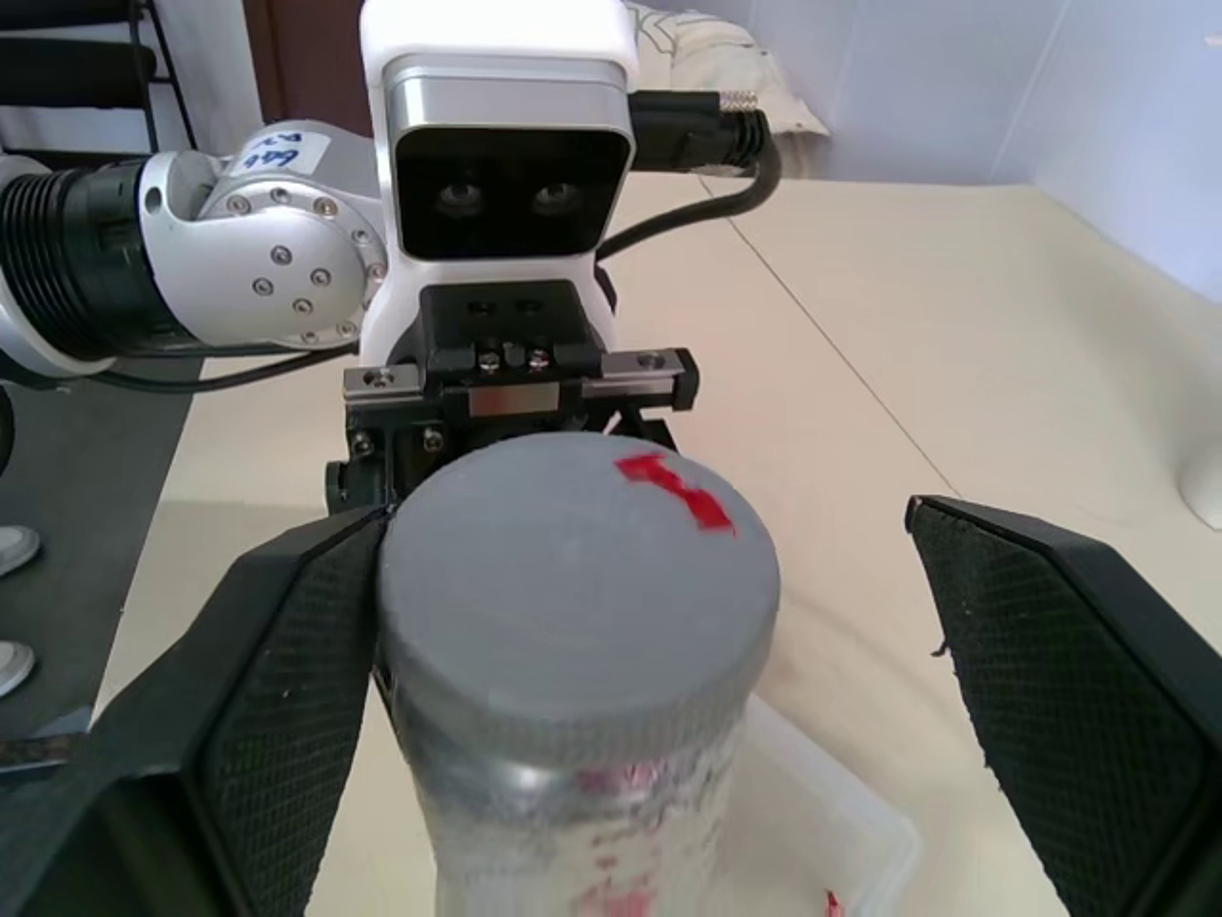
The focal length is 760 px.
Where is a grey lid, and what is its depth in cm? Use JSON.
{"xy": [569, 625], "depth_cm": 8.0}
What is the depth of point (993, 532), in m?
0.084
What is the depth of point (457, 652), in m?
0.077
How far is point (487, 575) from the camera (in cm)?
8.6
